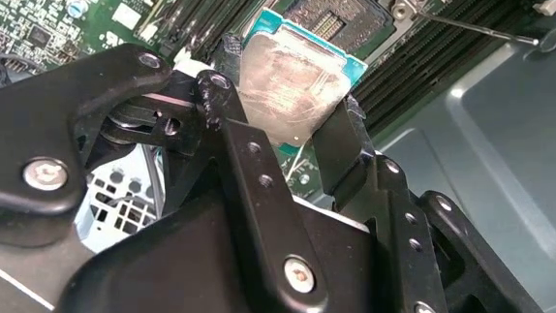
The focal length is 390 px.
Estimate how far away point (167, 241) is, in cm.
6.3
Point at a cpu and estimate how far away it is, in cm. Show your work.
Pixel: (291, 86)
Opposite edges: (240, 59), (331, 111)
Size in pixels = √((331 - 240)² + (111 - 59)²) = 105 px
Actual size ≈ 4.1 cm
Depth = focal length · actual size / size in pixels = 390 · 4.1 / 105 = 15.2 cm
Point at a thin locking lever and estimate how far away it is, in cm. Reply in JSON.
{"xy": [475, 28], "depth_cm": 21.9}
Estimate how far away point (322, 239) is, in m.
0.082
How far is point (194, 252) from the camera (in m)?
0.064
